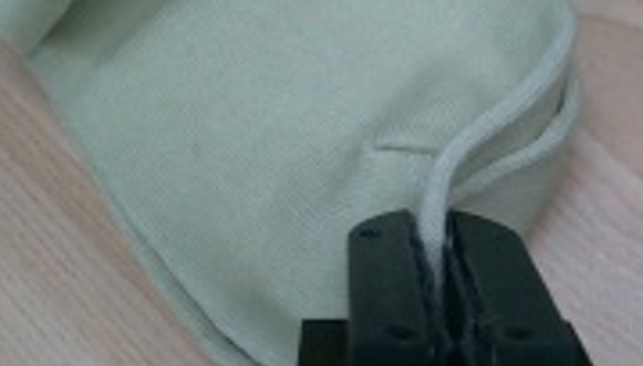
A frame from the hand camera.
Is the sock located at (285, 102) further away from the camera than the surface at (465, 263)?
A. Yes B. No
A
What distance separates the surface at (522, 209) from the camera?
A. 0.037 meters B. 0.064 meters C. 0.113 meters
C
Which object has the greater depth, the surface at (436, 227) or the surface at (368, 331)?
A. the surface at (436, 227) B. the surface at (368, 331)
A
